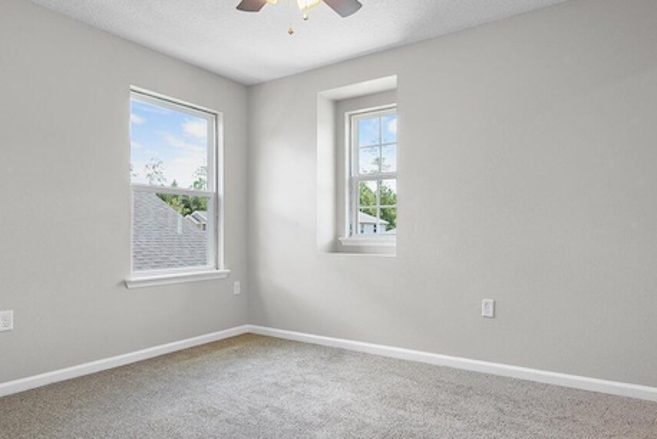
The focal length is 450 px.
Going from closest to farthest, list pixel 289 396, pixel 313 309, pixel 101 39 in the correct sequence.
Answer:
pixel 289 396
pixel 101 39
pixel 313 309

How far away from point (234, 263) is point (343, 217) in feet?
3.80

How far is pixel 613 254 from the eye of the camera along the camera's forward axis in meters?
2.70

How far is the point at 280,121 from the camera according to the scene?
4.40 meters

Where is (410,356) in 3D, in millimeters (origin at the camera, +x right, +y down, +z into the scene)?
(646, 1063, 3511)

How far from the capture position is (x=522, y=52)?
302cm

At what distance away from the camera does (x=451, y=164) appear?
333cm

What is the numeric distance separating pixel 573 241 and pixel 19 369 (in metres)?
3.59

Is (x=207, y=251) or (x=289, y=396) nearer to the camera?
(x=289, y=396)

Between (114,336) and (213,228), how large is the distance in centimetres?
128

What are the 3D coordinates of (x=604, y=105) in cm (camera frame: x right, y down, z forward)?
(172, -71, 272)

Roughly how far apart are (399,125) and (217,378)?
2303mm

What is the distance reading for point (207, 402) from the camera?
2.71 meters

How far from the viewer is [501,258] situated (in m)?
3.11

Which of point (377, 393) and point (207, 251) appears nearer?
point (377, 393)

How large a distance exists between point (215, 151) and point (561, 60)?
3.03 meters

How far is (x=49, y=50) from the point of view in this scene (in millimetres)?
3107

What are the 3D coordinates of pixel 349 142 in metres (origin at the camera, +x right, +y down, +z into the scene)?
(0.21, -0.75, 4.38)

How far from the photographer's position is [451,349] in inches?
131

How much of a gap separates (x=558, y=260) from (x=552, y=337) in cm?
51

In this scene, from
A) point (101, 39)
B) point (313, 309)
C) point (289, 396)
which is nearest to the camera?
point (289, 396)

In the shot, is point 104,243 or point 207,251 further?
point 207,251

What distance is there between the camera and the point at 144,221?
378 centimetres
